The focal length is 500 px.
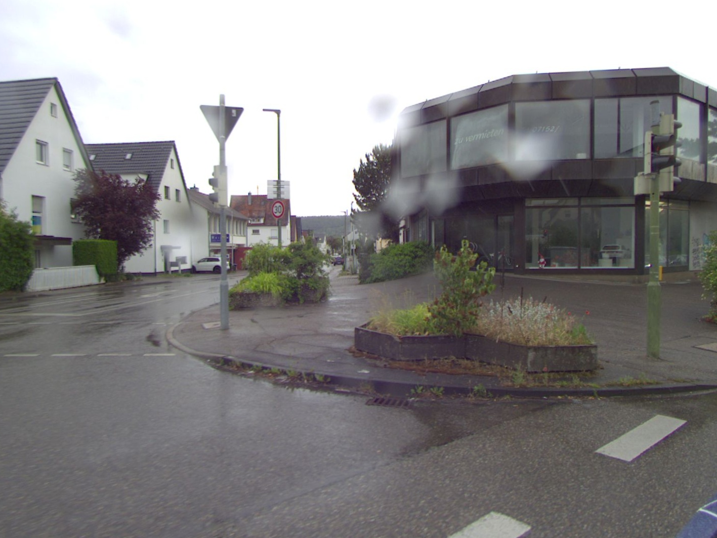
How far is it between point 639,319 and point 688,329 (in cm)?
106

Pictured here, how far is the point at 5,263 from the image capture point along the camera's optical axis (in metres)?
18.9

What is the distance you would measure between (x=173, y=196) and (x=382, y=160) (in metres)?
21.0

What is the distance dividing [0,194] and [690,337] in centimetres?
2717

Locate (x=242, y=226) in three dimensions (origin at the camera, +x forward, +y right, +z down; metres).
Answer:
(67.32, -15.84, -5.53)

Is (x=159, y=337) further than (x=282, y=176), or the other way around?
(x=282, y=176)

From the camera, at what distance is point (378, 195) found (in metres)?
32.2

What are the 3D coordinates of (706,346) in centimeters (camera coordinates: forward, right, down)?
(835, 535, 115)

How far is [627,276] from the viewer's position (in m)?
20.0

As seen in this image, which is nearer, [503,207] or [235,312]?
[235,312]

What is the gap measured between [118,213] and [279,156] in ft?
50.2

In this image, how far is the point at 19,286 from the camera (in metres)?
20.2

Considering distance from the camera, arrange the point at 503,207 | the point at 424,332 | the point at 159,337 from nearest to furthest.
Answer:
the point at 424,332
the point at 159,337
the point at 503,207

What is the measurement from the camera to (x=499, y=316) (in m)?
6.60

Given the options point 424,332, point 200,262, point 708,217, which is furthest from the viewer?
point 200,262

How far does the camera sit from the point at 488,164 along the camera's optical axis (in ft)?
64.0

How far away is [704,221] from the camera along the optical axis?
23463mm

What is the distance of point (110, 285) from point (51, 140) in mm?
8408

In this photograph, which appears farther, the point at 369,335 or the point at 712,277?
the point at 712,277

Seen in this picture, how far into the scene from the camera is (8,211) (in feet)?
76.1

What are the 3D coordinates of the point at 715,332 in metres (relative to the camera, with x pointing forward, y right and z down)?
(9.61, 6.32, 1.09)

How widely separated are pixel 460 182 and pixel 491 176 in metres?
1.33

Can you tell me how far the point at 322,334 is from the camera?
8.38 m
